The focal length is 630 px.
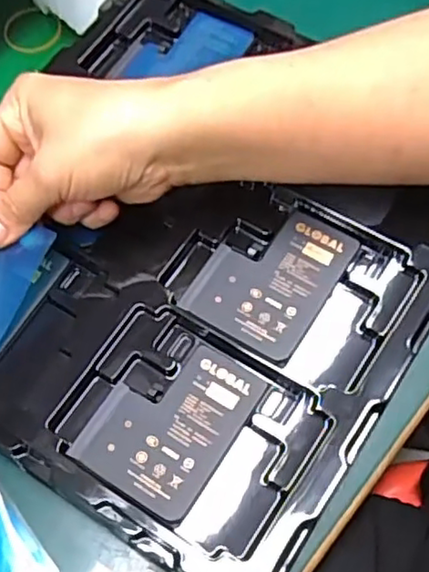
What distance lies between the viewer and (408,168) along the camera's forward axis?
357 millimetres

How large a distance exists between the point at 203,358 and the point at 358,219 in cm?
12.3

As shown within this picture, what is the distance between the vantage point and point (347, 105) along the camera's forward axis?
0.329 m

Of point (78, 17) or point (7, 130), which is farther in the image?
point (78, 17)

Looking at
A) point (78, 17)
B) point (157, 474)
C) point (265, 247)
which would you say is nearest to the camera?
point (157, 474)

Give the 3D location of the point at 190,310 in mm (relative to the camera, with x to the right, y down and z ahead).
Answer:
(-14, 14, 350)

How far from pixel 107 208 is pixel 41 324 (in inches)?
2.88

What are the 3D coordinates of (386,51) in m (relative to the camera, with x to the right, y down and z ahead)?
(0.080, -0.109, 0.336)

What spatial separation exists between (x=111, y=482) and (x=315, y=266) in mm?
164

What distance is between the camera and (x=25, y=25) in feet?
1.657

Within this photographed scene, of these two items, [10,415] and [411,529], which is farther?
[411,529]

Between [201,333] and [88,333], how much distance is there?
0.061 m

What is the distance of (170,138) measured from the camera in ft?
1.034

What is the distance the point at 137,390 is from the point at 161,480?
0.163 feet

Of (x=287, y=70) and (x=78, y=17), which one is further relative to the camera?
(x=78, y=17)

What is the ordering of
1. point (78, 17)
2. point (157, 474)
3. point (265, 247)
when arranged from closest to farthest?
point (157, 474) → point (265, 247) → point (78, 17)

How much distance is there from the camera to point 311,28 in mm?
511

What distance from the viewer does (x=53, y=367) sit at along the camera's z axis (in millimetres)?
332

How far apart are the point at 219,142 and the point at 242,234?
6.7 cm

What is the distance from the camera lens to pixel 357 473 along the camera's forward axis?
0.350m

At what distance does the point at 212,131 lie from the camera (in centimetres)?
32.0

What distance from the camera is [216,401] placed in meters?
0.325

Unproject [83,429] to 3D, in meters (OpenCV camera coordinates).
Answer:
(-0.068, 0.074, 0.316)
